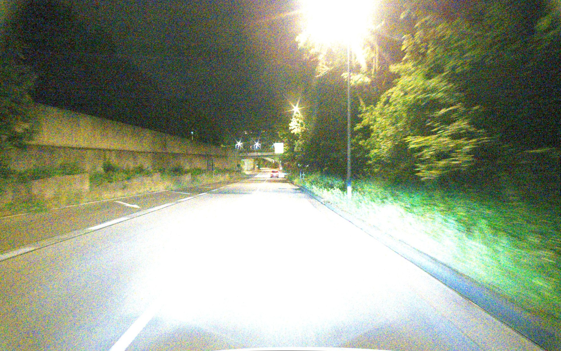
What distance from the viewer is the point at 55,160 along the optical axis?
958 inches

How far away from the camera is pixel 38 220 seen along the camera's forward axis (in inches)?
575

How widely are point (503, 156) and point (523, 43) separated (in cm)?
228

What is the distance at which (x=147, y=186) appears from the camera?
3308 cm

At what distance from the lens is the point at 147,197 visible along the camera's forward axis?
88.3 feet

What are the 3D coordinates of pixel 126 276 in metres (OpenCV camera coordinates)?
(-2.32, 1.45, 6.90)

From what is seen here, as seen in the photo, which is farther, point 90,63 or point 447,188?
point 90,63

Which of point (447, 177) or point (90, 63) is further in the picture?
point (90, 63)

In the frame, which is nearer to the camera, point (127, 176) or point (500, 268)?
point (500, 268)

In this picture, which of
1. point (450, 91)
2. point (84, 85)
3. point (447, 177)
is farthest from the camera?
point (84, 85)

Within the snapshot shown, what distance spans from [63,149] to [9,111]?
8305 mm

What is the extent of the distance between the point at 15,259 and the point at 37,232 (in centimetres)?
375

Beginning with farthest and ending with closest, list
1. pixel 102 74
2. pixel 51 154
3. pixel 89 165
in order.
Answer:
1. pixel 102 74
2. pixel 89 165
3. pixel 51 154

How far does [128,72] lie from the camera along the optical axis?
230ft

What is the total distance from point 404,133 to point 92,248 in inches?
402

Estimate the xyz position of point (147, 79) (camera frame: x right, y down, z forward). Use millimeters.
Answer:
(-22182, -14386, 76173)

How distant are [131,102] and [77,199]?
174 ft

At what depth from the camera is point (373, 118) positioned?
18.6 meters

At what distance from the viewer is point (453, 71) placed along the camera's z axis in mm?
11179

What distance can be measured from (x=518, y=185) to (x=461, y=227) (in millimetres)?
1506

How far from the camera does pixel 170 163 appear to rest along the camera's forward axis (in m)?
52.3

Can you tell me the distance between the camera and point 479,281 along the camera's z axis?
5.95 meters

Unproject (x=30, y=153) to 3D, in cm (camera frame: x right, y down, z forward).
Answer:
(-1176, -83, 2178)
